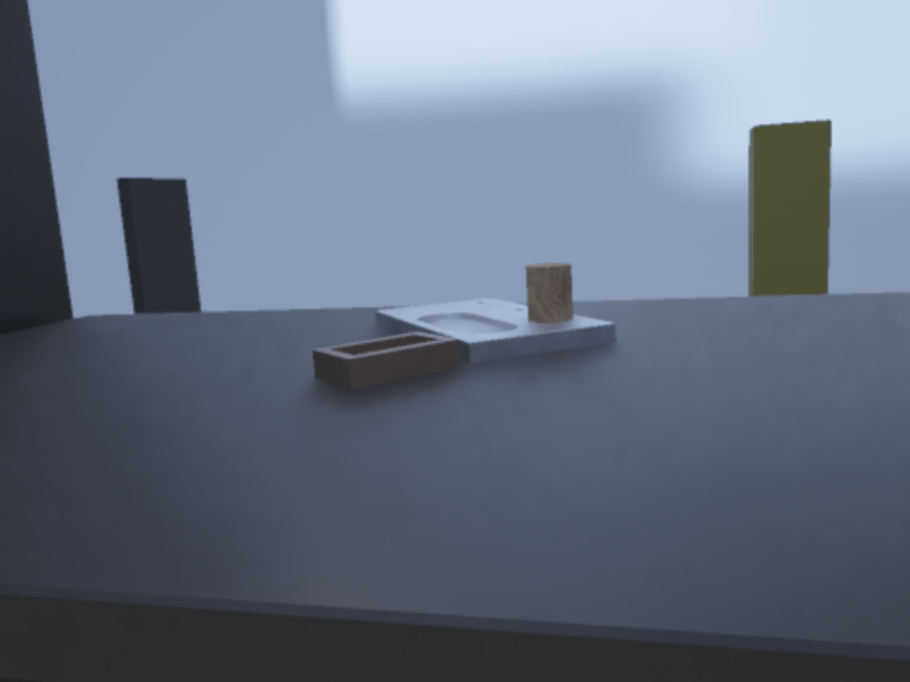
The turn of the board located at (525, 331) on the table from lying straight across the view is 67°.
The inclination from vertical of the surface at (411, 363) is 0°.
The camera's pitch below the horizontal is 10°.
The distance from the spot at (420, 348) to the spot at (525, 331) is 3.4 in.
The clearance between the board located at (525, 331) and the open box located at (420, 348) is 0.4 in.
